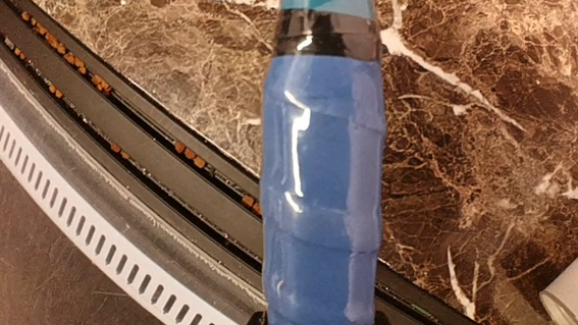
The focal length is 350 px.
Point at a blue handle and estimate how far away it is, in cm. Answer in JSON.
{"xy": [322, 201], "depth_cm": 6.9}
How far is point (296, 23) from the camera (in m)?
0.068
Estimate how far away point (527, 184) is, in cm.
19.3
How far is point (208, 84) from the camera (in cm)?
20.4
